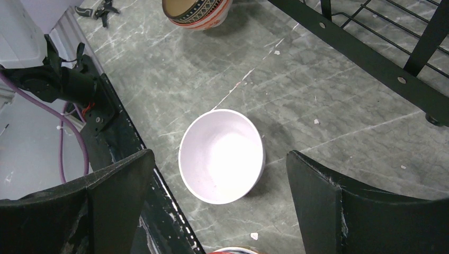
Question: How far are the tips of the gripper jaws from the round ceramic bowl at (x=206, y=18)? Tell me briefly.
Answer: About 234mm from the round ceramic bowl at (x=206, y=18).

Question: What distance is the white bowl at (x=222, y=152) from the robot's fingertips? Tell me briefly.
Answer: I'd put it at 171mm.

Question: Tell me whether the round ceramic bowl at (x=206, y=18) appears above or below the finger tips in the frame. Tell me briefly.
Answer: In the frame, the round ceramic bowl at (x=206, y=18) is above the finger tips.

